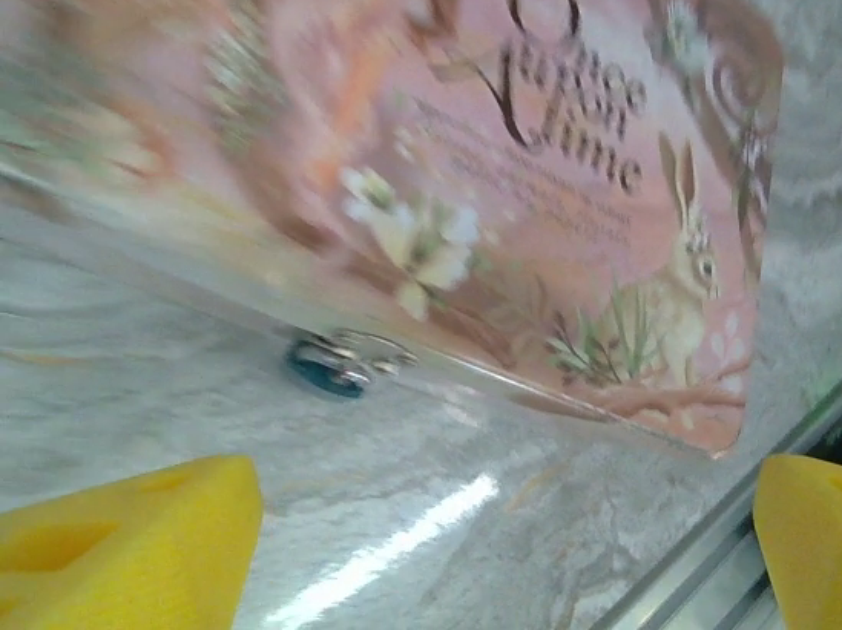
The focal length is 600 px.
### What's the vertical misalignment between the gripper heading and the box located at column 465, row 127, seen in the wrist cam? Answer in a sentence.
That's 0.036 metres up, gripper frame.

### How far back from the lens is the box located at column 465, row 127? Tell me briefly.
0.158 metres, roughly.

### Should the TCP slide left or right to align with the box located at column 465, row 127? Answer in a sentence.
It's left for the box located at column 465, row 127.

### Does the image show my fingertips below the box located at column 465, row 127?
Yes.

